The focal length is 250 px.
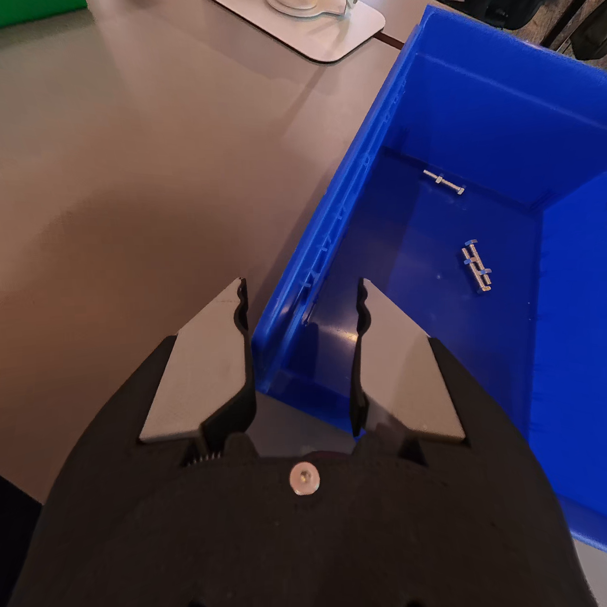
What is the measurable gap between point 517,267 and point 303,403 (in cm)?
24.4

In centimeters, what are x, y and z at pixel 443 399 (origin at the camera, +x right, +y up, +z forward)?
(3.8, -2.6, 7.0)

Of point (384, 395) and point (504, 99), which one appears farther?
point (504, 99)

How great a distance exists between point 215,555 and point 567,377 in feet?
0.80

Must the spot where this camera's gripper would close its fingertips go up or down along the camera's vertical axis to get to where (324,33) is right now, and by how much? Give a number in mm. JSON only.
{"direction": "up", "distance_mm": 343}

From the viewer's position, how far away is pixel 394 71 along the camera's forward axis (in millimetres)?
151

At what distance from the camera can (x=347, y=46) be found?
1.089 ft

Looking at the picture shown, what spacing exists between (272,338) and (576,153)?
31.3 centimetres

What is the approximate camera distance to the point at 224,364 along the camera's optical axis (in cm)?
7.9

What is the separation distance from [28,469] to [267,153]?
29.8 centimetres

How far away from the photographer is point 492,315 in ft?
0.72

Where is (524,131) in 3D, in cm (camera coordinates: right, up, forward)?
(19.4, 15.1, 22.4)

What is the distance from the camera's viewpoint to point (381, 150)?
0.27 meters

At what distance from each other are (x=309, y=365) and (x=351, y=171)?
0.13 metres

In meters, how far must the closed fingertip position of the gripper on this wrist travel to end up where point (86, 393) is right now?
0.16

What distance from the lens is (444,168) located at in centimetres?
27.2

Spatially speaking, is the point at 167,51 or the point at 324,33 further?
the point at 324,33

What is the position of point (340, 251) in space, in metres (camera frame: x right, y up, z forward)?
(0.032, 0.045, 0.222)

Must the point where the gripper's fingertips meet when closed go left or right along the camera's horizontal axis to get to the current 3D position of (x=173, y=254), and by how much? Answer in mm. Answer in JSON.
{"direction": "left", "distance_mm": 104}

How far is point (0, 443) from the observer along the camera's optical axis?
0.15m

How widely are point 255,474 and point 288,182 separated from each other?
0.813 feet

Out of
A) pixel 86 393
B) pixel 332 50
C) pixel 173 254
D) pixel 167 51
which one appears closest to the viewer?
pixel 86 393

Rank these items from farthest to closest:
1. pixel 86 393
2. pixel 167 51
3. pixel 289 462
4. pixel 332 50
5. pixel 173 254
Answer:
pixel 332 50 > pixel 167 51 > pixel 173 254 > pixel 86 393 > pixel 289 462

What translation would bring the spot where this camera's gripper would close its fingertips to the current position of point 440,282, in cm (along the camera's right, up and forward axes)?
(12.1, 0.5, 7.2)

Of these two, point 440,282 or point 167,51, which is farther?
point 167,51

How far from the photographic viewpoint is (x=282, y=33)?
0.32 meters

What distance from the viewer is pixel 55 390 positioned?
6.45 inches
